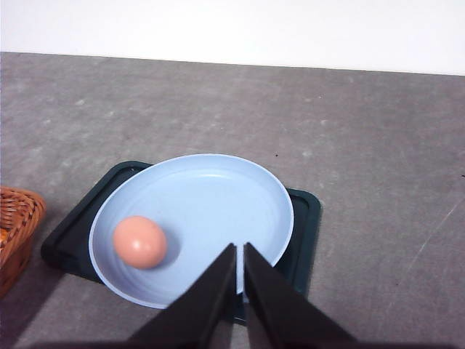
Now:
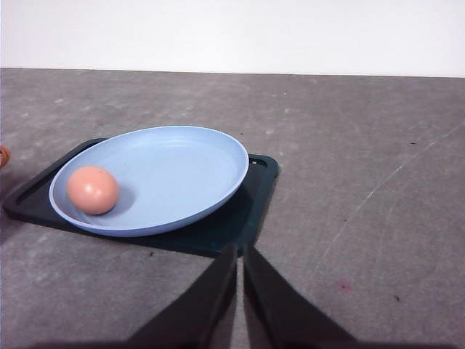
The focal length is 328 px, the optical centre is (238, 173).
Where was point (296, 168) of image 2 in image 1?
[340, 207]
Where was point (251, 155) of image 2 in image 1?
[291, 192]
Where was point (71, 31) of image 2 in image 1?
[86, 16]
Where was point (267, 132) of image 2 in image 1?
[304, 154]
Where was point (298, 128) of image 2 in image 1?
[338, 149]
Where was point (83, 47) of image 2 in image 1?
[100, 33]
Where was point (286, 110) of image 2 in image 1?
[323, 123]
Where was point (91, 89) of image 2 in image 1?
[112, 86]
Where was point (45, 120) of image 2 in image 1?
[69, 130]
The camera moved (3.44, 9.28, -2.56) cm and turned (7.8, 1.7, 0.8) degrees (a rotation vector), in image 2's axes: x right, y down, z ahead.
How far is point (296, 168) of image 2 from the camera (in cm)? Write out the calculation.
In image 1: (340, 207)
Lens distortion: small
With the camera's turn undone = (340, 207) rotated by (-7.8, -1.7, -0.8) degrees = (332, 251)
Parallax in y = 251 - 168 = 83 px
Pixels from centre = 251 - 173 = 78 px
Depth = (focal length * move down - pixels from centre * move ahead) / parallax = (328 * 9.28 - 78 * (-2.56)) / 83 = (3043.84 - (-199.68)) / 83 = 3243.52 / 83 = 39.1 cm
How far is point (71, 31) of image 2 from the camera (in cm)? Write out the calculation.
In image 1: (86, 16)
Lens distortion: small
With the camera's turn undone = (86, 16) rotated by (-7.8, -1.7, -0.8) degrees = (81, 68)
Parallax in y = 68 - 31 = 37 px
Pixels from centre = 68 - 173 = -105 px
Depth = (focal length * move down - pixels from centre * move ahead) / parallax = (328 * 9.28 - (-105) * (-2.56)) / 37 = (3043.84 - 268.8) / 37 = 2775.04 / 37 = 75.0 cm
